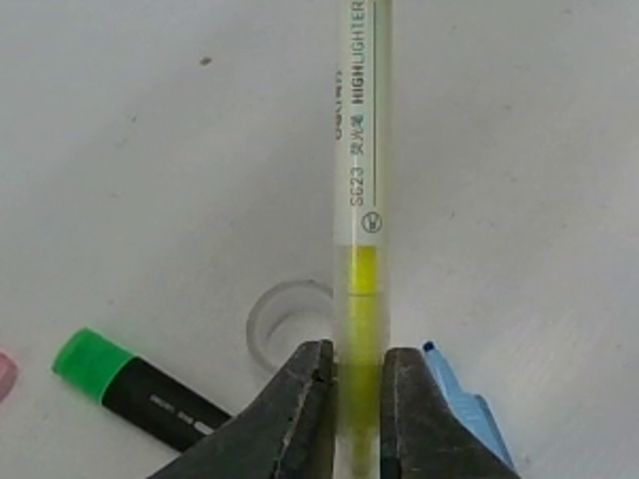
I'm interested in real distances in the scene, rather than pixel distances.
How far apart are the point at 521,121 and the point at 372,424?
34.4 centimetres

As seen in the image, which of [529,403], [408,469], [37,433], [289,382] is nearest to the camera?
[408,469]

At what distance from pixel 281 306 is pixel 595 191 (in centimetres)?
17.2

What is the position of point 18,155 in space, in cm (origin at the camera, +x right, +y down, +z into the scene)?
(-16.8, -4.7, 48.5)

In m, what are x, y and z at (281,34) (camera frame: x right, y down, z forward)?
(-0.022, -0.123, 0.509)

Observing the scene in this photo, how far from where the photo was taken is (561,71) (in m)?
0.47

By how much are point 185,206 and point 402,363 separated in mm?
333

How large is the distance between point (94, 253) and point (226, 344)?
9.2cm

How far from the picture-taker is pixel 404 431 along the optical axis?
0.10 m

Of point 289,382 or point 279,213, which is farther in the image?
point 279,213

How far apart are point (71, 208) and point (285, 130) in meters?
0.12

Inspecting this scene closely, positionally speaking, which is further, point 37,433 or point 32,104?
point 32,104

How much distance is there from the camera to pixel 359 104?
0.451 feet

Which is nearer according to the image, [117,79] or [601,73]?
[601,73]

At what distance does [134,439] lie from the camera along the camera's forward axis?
0.39 metres

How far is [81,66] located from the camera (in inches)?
20.29

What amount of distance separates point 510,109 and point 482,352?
0.484 feet

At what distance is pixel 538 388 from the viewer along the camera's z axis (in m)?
0.37

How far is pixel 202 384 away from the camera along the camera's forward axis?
398 millimetres

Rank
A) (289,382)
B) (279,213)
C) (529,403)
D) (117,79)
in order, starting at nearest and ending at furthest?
1. (289,382)
2. (529,403)
3. (279,213)
4. (117,79)

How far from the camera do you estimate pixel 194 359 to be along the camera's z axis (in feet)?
1.33

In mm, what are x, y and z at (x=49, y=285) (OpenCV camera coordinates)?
(-137, 24, 438)

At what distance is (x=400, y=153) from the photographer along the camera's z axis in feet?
1.48
